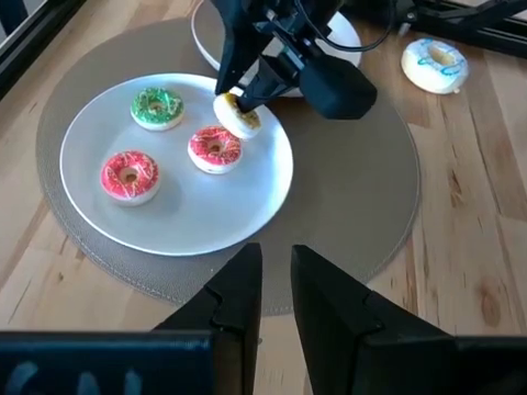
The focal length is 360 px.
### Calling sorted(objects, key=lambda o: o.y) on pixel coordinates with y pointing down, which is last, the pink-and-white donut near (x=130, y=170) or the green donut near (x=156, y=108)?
the pink-and-white donut

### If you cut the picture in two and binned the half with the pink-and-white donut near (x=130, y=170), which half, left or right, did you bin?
left

